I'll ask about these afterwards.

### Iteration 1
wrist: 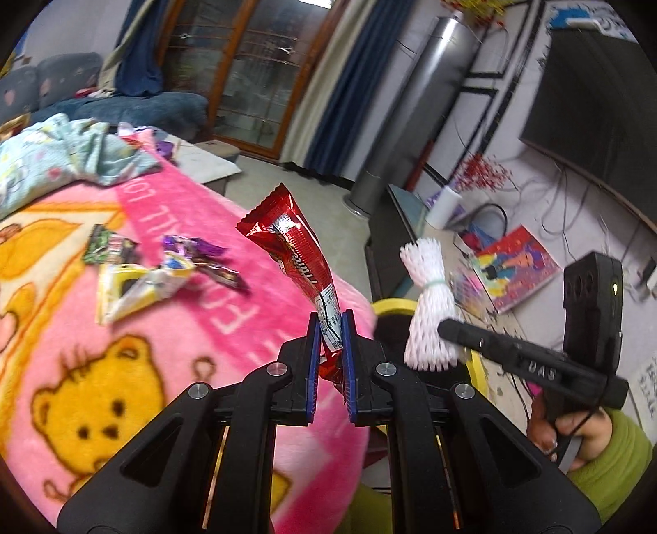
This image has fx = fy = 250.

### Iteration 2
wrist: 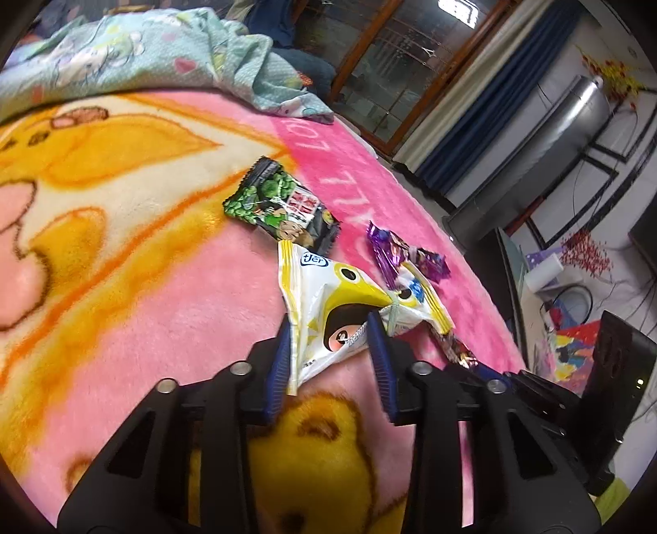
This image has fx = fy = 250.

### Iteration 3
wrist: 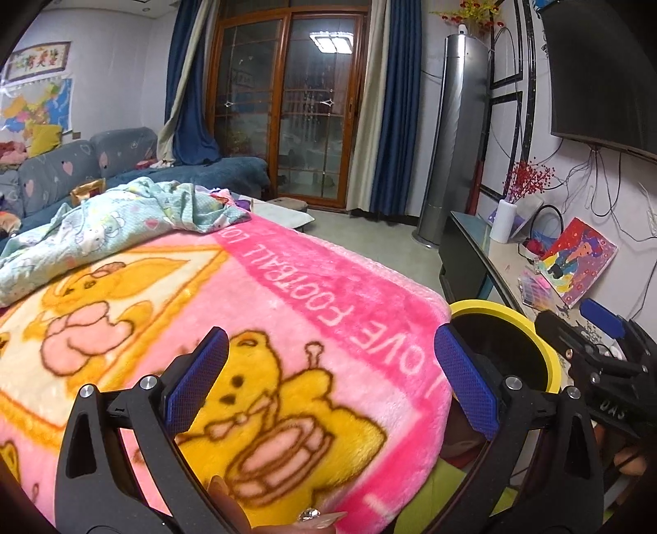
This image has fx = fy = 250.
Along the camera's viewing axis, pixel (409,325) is 30.6 cm out.
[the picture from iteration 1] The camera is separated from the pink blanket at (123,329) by 17.2 cm.
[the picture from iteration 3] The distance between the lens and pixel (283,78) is 205.3 cm.
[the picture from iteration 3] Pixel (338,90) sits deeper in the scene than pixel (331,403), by 186.7 cm.
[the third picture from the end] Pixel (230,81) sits 181.8 cm from the camera.
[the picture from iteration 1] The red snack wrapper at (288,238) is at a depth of 10.5 cm.
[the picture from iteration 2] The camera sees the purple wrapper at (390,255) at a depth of 19.4 cm.
